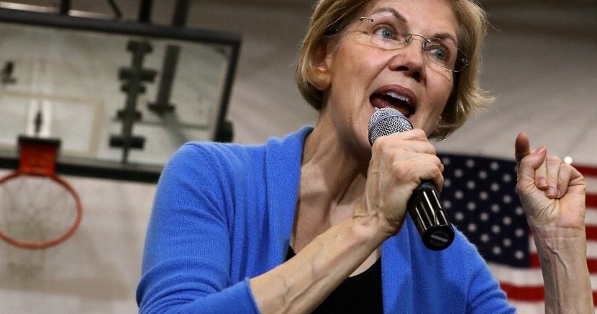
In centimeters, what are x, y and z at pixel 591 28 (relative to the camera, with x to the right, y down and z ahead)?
(231, -101, 792)

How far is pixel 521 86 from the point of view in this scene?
25.0 ft

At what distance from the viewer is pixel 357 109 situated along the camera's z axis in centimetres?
170

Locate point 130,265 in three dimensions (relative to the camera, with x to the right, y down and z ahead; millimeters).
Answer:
(-1107, 714, 6766)

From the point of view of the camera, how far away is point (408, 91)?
1682 mm

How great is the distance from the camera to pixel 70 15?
5.72 meters

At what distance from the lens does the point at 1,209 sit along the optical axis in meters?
6.57

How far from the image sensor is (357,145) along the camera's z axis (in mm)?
1686

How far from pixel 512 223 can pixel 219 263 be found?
5.85 meters

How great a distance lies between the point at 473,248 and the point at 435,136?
0.79 feet

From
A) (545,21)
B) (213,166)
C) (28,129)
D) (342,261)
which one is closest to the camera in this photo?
(342,261)

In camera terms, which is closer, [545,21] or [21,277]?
[21,277]

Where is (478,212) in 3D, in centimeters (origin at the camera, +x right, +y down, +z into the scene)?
(126, 39, 708)

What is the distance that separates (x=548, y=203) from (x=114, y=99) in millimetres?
4526

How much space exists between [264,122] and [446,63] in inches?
214

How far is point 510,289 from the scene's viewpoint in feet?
22.8

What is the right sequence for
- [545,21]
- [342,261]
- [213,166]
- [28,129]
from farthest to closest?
[545,21], [28,129], [213,166], [342,261]

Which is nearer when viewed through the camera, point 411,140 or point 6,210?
point 411,140

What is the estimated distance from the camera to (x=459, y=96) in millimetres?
1894

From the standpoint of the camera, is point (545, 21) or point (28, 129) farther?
point (545, 21)

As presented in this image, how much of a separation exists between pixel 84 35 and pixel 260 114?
5.87 ft

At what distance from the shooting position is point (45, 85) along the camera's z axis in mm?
5935

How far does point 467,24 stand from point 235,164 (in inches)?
21.0
